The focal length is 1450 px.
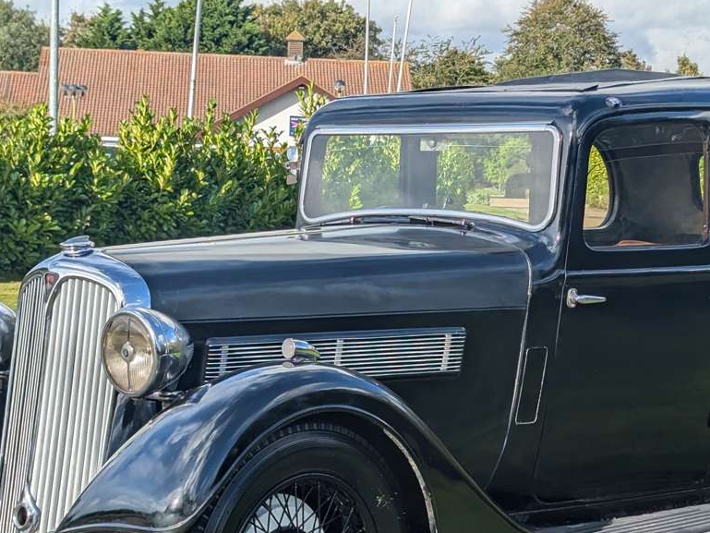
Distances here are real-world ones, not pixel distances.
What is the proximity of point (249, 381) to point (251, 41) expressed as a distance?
254 feet

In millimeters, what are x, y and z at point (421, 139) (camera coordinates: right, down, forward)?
(264, -503, 5766)

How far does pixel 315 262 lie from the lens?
4.83 m

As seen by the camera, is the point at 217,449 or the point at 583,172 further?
the point at 583,172

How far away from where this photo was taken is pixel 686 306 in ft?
18.2

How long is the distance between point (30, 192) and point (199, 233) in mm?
2354

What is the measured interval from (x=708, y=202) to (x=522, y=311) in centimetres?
105

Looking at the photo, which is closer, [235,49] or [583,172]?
[583,172]

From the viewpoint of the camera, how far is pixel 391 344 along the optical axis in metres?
4.86

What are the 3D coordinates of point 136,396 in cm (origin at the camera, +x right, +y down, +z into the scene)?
(-66, 39, 436)

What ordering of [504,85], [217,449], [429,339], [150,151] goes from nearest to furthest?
[217,449]
[429,339]
[504,85]
[150,151]

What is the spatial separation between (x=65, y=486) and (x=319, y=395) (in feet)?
2.94

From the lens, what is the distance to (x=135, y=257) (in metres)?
4.70

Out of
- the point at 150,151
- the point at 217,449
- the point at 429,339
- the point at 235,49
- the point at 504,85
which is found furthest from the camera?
the point at 235,49

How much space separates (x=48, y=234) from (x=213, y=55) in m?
52.9

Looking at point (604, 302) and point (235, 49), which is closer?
point (604, 302)

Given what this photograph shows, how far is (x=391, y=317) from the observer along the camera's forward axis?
4841 millimetres

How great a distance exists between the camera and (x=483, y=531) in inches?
186

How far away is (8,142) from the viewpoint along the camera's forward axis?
1914 centimetres

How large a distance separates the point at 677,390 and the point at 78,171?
48.8 ft

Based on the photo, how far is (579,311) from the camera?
5.25 m

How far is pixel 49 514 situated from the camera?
4.58 meters

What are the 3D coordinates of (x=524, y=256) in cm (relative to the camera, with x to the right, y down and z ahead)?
(61, -4, 518)
